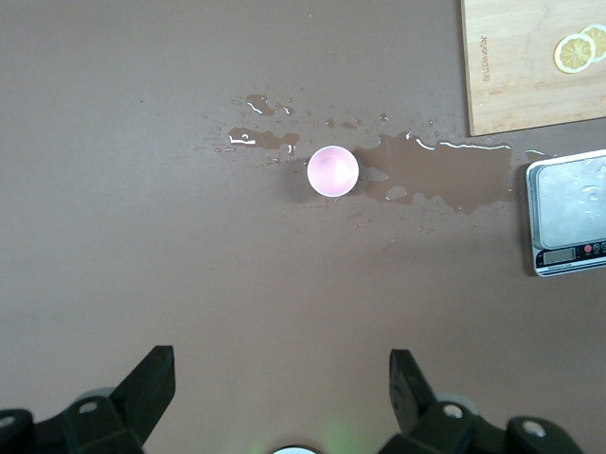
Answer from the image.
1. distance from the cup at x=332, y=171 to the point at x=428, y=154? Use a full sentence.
The actual distance between the cup at x=332, y=171 and the point at x=428, y=154 is close to 19cm.
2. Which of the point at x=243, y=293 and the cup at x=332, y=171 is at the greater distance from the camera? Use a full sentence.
Depth comparison of the point at x=243, y=293 and the cup at x=332, y=171: the farther is the point at x=243, y=293.
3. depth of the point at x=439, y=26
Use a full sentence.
Relative to the camera, the point at x=439, y=26 sits at a depth of 60cm.
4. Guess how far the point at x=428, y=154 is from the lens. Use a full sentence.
The distance between the lens and the point at x=428, y=154 is 63cm.
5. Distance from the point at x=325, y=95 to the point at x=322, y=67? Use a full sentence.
The distance separating the point at x=322, y=67 and the point at x=325, y=95 is roughly 4cm.
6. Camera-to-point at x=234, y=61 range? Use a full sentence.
Relative to the camera, the point at x=234, y=61 sits at a depth of 61cm.
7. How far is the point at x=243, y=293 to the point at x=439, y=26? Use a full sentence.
As the crow flies, the point at x=243, y=293 to the point at x=439, y=26 is 57cm.
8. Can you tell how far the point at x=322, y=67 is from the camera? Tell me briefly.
The point at x=322, y=67 is at a depth of 61cm.
